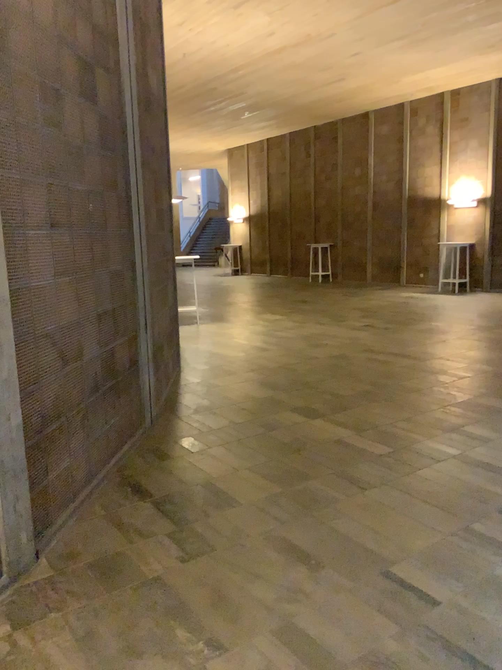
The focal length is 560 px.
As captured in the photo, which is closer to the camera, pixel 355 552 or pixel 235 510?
pixel 355 552

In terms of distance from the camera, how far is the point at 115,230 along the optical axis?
3.77 m

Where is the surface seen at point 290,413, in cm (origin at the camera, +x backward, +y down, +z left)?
(-472, 73, -34)

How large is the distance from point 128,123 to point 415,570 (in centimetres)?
342

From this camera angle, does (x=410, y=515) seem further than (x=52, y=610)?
Yes

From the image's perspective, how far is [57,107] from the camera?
115 inches

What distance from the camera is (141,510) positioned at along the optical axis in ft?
10.3

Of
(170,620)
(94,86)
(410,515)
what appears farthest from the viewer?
(94,86)

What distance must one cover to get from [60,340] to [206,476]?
4.25 feet

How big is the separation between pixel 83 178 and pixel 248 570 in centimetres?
231

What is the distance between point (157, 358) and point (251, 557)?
2384 millimetres

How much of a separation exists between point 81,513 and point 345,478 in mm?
1578

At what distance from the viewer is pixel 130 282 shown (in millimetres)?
4074

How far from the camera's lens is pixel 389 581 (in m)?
2.44

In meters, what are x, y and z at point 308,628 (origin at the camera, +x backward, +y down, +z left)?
(-2.18, 1.18, -0.23)

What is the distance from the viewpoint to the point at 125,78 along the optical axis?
398 cm

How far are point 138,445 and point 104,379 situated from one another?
0.76 metres

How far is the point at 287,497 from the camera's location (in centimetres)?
325

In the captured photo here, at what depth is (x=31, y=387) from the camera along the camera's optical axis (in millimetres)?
2645

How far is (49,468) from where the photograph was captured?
283 centimetres

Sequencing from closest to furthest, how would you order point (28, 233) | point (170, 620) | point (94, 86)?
point (170, 620) < point (28, 233) < point (94, 86)

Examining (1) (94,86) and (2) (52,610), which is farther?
(1) (94,86)

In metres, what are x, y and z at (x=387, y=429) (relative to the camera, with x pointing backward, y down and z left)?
(-4.28, 0.78, -1.06)
